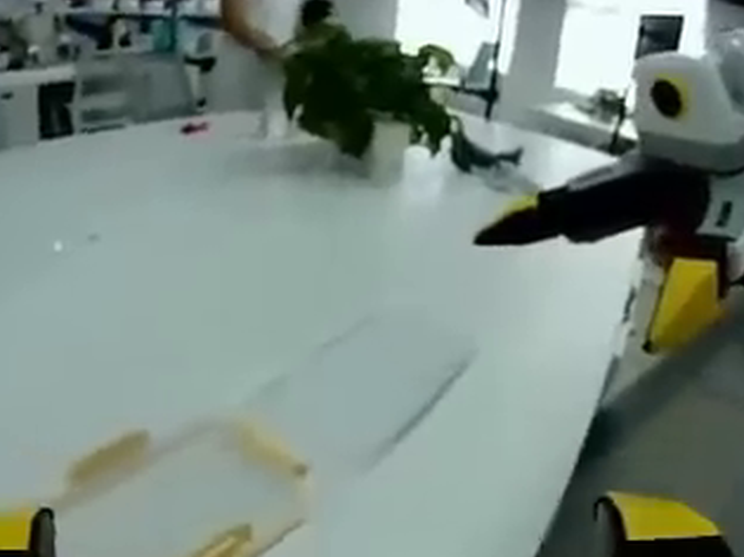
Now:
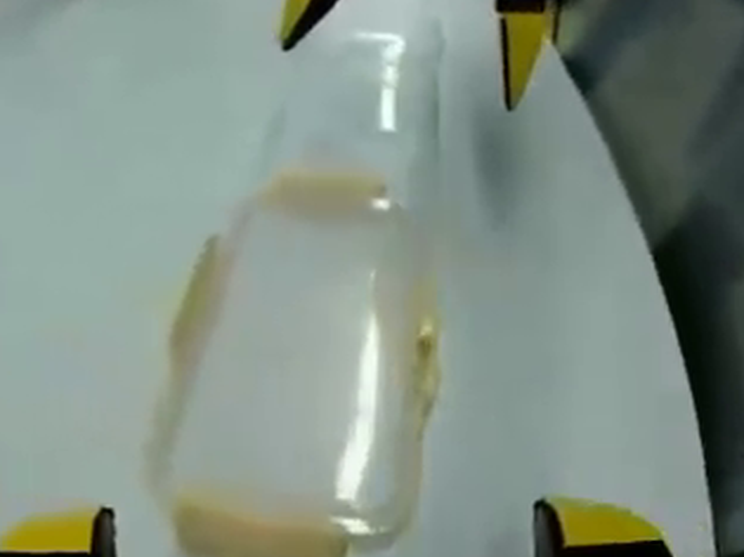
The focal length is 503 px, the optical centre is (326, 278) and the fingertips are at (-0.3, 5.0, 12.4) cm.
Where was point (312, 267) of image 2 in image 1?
[207, 493]
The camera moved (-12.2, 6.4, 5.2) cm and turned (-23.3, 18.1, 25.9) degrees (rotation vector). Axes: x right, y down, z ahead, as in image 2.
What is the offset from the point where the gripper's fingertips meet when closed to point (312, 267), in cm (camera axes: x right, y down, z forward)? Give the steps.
Same point in image 1: (207, 493)
Lens distortion: noticeable, but triangulation still works here
With the camera's turn undone = (207, 493) rotated by (23.3, -18.1, -25.9) degrees = (113, 356)
Shift in x = 113 − 312 = -199 px
Pixels from centre = 113 − 326 = -213 px
Depth = (focal length × move right − pixels from centre × move ahead) ÷ shift = (503 × (-12.2) − (-213) × 5.2) ÷ (-199) = (-6136.6 − (-1107.6)) ÷ (-199) = -5029 ÷ (-199) = 25.3 cm
Right of the camera = (x − centre x) × depth ÷ focal length = (312 − 326) × 25.3 ÷ 503 = -0.7 cm
Down from the camera = (y − centre y) × depth ÷ focal length = (267 − 278) × 25.3 ÷ 503 = -0.6 cm
From the fingertips = (right, down, depth) − fingertips = (-0.7, -0.6, 25.3) − (-0.3, 5.0, 12.4) = (-0.4, -5.6, 12.9) cm
Between the fingers? no
